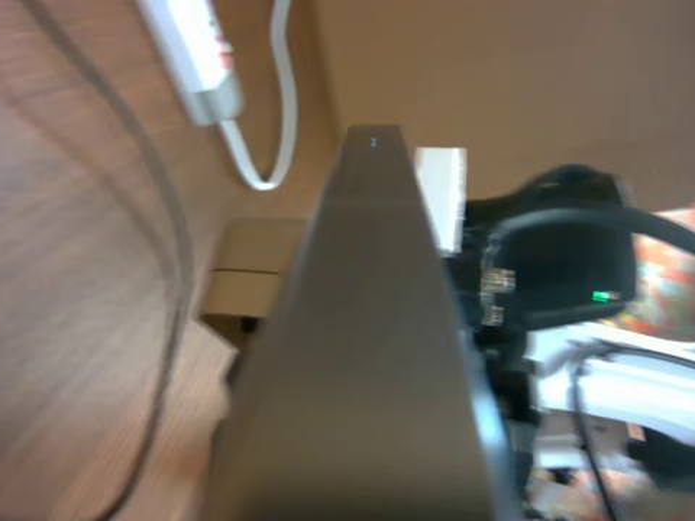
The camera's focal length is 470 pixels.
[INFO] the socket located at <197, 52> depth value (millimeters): 356
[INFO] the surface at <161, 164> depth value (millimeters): 343
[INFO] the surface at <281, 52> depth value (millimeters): 579
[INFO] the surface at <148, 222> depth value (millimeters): 325
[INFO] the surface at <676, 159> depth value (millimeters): 771
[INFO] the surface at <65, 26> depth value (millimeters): 267
